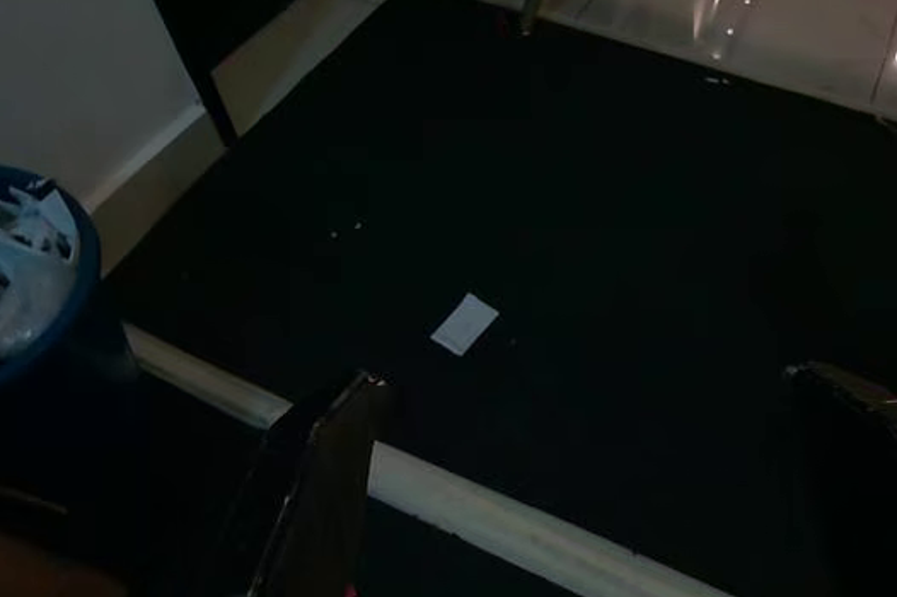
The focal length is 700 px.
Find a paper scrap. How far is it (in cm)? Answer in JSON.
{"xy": [473, 316], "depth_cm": 99.5}
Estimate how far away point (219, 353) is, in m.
0.96
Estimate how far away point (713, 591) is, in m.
0.81
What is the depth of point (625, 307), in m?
1.01
